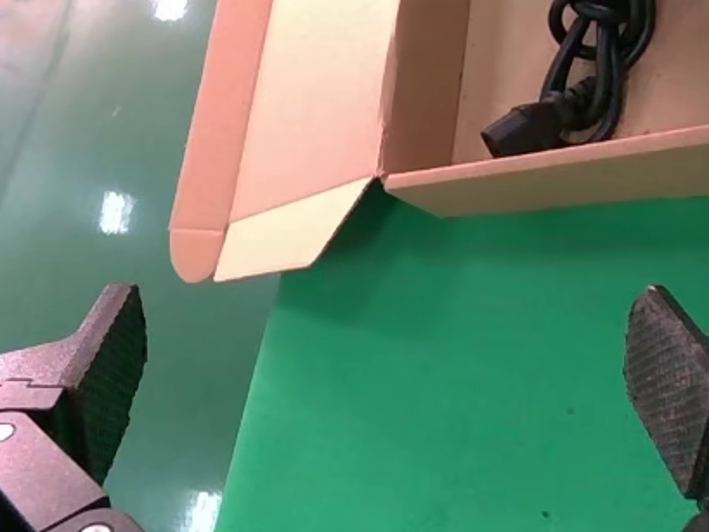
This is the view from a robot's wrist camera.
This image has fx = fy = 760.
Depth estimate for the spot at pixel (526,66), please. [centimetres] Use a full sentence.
The range from the camera to the spot at pixel (526,66) is 40.3 centimetres.
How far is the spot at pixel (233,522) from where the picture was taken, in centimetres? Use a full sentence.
Along the camera's viewing axis, the spot at pixel (233,522) is 44.2 centimetres out.
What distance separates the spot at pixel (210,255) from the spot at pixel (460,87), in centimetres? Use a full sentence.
The actual distance between the spot at pixel (210,255) and the spot at pixel (460,87) is close to 20.7 centimetres.
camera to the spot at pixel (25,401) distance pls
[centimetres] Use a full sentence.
The camera sees the spot at pixel (25,401) at a depth of 11.4 centimetres.
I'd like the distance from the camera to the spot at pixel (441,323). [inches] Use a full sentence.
The estimated depth of the spot at pixel (441,323) from the camera is 15.2 inches.
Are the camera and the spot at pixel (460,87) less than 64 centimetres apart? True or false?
true
